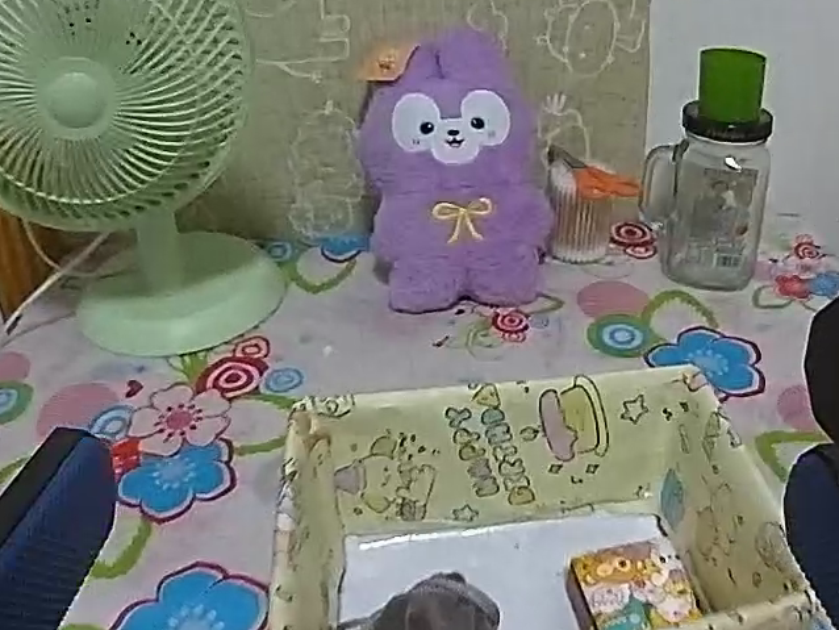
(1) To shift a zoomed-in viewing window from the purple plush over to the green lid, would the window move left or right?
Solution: right
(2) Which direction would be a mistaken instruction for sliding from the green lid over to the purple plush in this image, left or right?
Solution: right
